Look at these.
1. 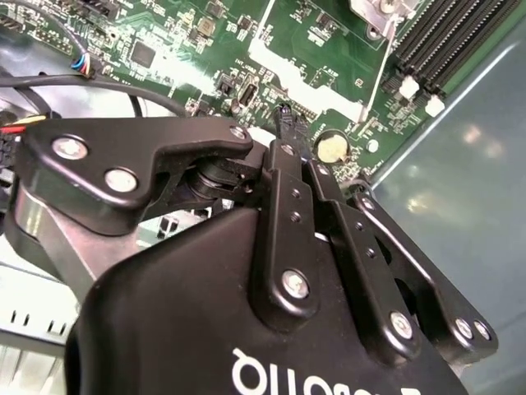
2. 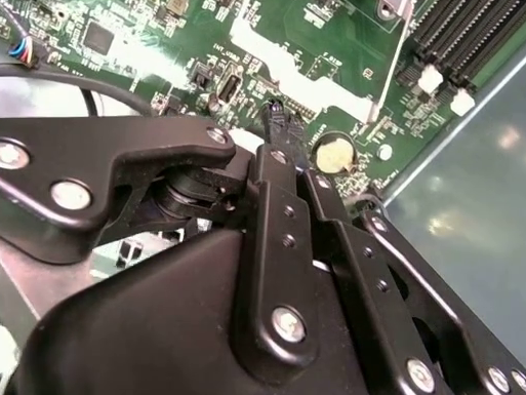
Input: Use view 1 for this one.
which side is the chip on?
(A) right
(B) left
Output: (B) left
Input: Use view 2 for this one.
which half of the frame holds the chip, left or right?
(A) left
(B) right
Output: (A) left
